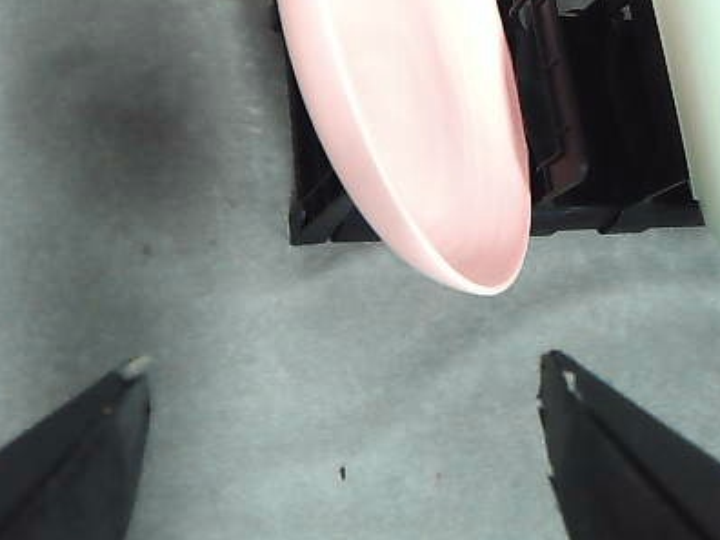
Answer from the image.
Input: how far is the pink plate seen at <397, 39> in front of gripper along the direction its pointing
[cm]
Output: Something like 22.6 centimetres.
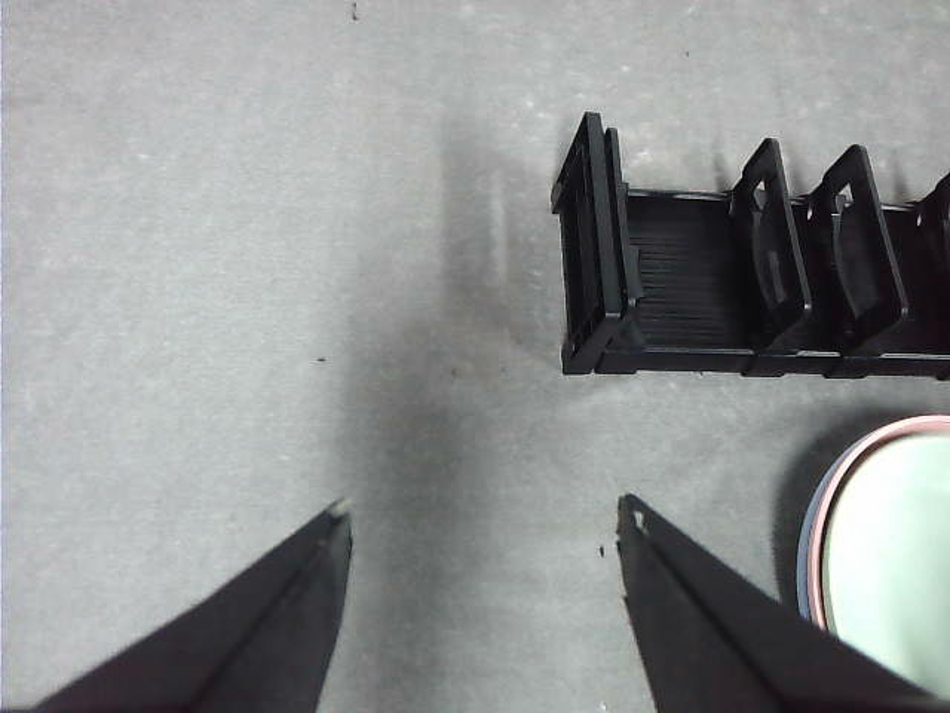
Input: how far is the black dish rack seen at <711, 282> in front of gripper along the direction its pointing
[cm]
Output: Something like 30.2 centimetres.
